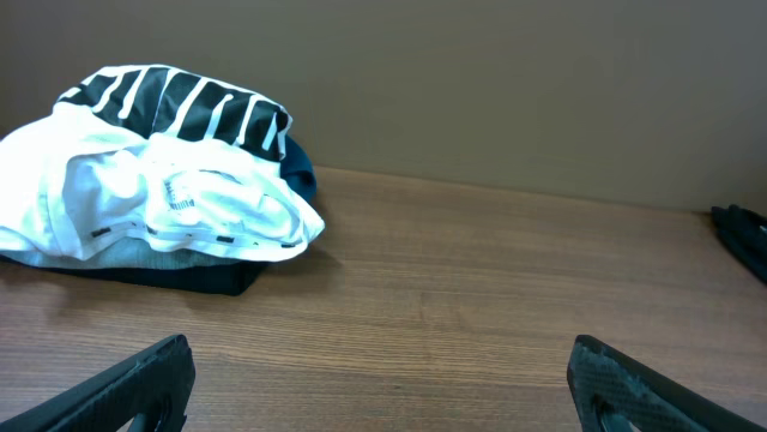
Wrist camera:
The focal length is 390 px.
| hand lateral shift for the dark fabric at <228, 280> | Left by 13.4 centimeters |
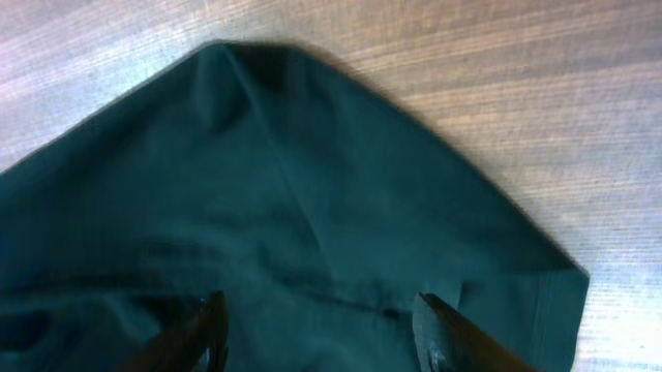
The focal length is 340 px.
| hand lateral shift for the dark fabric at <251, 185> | Left by 4.7 centimeters |
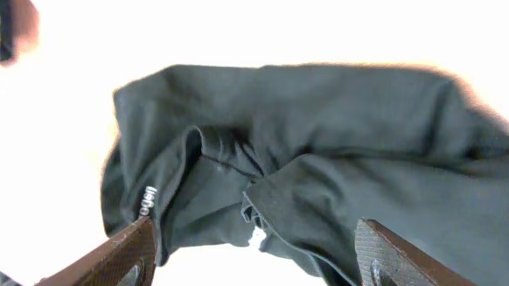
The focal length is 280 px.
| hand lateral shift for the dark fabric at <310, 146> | Right by 4.2 centimeters |
